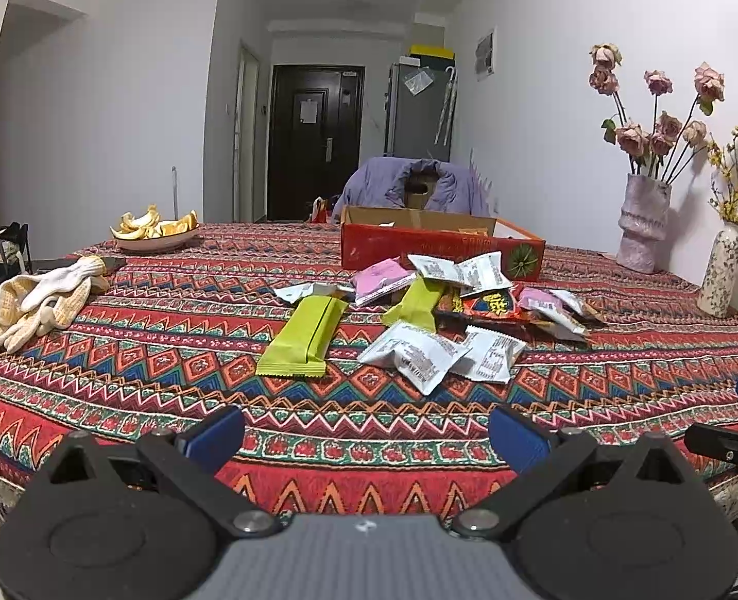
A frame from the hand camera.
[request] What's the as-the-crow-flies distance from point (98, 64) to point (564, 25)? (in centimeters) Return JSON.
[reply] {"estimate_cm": 335}
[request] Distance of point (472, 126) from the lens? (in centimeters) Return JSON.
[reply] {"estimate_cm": 254}
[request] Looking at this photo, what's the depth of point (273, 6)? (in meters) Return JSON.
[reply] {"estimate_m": 3.39}
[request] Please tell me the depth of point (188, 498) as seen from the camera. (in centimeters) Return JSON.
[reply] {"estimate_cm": 6}
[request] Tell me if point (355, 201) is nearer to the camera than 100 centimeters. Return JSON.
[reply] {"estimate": false}
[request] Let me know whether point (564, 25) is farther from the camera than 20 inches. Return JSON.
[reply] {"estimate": true}
